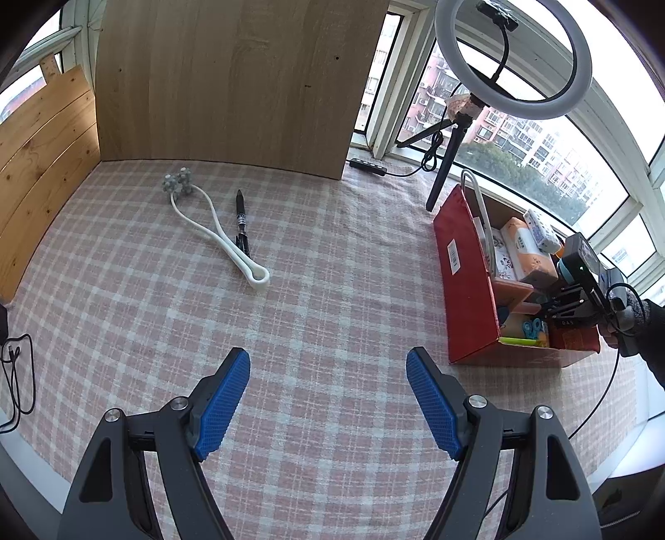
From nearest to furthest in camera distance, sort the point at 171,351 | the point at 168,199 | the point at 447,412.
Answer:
the point at 447,412 → the point at 171,351 → the point at 168,199

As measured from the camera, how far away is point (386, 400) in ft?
0.805

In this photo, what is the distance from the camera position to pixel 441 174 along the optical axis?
380 millimetres

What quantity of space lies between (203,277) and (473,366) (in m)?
0.357

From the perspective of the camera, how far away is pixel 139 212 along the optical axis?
1.011ft

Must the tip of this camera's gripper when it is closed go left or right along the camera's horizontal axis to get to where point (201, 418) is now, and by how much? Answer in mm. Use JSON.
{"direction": "left", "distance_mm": 39}

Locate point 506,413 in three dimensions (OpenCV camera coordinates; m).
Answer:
(0.060, 0.044, 0.062)

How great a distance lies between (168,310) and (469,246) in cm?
37.0

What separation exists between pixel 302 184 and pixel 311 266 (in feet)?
0.525

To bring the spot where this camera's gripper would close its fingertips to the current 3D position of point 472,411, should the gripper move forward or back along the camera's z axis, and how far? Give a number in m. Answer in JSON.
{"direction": "back", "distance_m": 0.066}

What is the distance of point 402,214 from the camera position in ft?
1.297

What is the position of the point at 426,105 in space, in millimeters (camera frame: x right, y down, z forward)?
(203, -365, 408)

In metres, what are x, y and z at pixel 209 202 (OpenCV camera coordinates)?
(-0.173, -0.116, 0.329)

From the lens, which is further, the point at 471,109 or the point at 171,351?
the point at 471,109

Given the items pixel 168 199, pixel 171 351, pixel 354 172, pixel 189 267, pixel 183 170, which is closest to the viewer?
pixel 171 351

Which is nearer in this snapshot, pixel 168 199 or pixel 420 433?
pixel 420 433

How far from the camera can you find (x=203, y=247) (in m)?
0.299

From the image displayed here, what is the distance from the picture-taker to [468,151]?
482 millimetres

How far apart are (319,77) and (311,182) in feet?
0.582

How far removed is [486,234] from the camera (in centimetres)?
22.3

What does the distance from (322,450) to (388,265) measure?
0.243m

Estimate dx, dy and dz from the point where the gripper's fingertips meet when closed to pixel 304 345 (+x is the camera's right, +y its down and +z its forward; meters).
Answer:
(-0.025, 0.032, 0.131)

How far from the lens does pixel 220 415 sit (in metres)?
0.075

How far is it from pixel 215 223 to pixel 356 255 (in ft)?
0.639

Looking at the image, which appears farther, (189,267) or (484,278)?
(189,267)

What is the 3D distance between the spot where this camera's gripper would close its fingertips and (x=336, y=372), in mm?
136

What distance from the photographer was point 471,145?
18.31 inches
